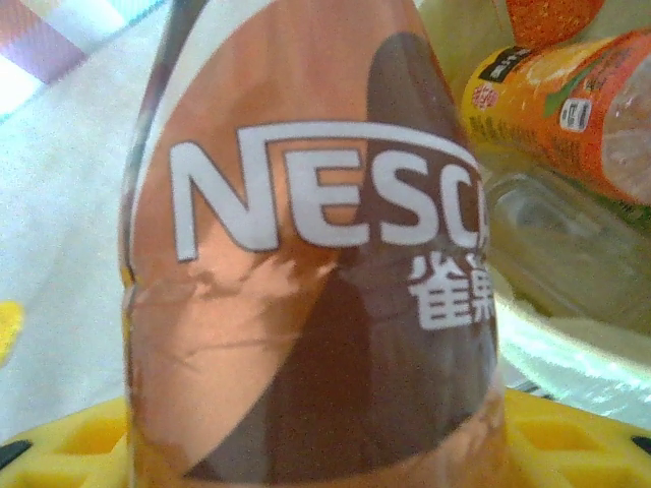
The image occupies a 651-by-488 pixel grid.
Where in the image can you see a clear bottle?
(566, 244)

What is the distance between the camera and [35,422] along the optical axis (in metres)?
0.53

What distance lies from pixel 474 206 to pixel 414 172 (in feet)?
0.05

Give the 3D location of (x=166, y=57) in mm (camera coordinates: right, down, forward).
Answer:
(-25, -30, 64)

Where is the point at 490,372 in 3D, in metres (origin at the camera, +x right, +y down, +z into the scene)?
(0.027, 0.020, 0.063)

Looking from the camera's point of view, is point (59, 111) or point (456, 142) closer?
point (456, 142)

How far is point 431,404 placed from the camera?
5.3 cm

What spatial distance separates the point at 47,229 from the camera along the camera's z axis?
595 mm

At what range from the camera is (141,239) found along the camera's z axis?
0.06 meters

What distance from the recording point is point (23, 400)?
1.783 feet

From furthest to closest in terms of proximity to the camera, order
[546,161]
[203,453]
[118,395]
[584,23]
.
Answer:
[118,395], [584,23], [546,161], [203,453]

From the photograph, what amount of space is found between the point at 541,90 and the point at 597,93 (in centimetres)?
3.8

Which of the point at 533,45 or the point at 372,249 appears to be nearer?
the point at 372,249

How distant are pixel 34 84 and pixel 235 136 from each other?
0.79 m

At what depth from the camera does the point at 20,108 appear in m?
0.67

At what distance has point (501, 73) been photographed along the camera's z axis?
0.698 ft

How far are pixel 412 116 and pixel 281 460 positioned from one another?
0.05m

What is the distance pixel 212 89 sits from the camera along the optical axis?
5.9cm
